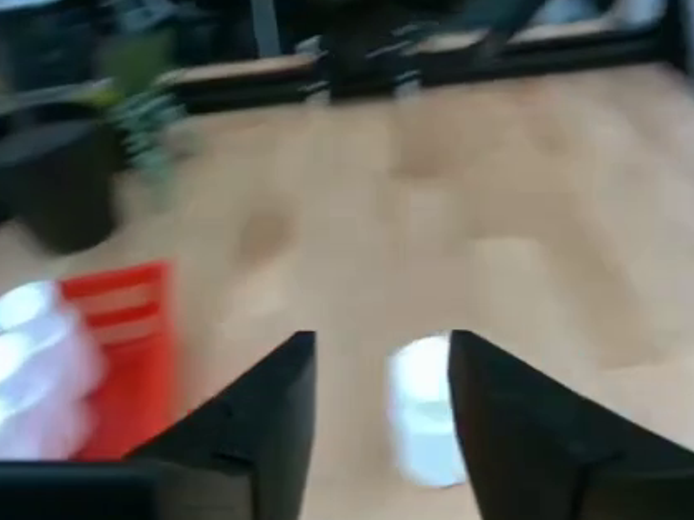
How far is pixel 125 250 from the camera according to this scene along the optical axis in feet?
1.487

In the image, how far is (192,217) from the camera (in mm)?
484

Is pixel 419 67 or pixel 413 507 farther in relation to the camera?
pixel 419 67

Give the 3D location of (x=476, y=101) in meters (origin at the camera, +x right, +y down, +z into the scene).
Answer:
(0.144, -0.177, 0.604)

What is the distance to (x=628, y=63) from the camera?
0.641 m

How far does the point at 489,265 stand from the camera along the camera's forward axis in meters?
0.389

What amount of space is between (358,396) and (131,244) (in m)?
0.262

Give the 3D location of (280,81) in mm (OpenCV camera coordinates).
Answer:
(-84, -224, 673)

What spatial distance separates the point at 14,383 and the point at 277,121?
436 millimetres

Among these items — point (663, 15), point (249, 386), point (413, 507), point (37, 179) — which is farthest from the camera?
point (663, 15)

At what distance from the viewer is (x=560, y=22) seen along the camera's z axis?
2.366 ft

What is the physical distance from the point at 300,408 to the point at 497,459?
0.101 ft

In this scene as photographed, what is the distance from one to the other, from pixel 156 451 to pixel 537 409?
48 millimetres

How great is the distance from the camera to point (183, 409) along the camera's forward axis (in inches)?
12.51

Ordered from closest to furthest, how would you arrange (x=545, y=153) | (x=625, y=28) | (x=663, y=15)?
(x=545, y=153), (x=663, y=15), (x=625, y=28)

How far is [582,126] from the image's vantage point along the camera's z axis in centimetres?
53.3

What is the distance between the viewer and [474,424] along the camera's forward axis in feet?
0.289

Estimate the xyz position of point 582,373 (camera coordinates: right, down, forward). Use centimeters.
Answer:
(13.4, 6.5, 30.7)

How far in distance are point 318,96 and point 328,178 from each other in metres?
0.187

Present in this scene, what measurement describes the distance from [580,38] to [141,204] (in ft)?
1.820

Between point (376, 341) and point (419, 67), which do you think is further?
point (419, 67)

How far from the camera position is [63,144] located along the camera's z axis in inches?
16.01

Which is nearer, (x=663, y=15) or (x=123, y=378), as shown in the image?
(x=123, y=378)
